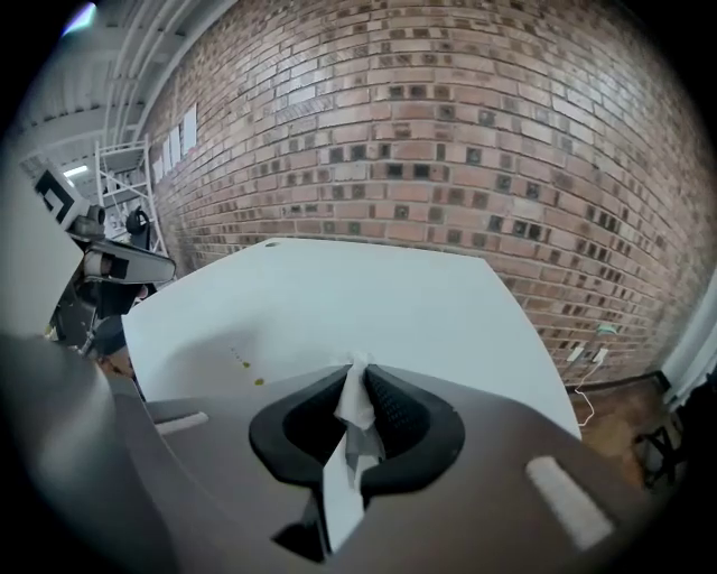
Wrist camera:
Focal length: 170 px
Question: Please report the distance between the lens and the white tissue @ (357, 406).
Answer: 9.0 centimetres

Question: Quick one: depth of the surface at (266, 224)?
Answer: 66.8 centimetres

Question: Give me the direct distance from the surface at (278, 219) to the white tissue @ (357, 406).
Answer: 72.6 centimetres

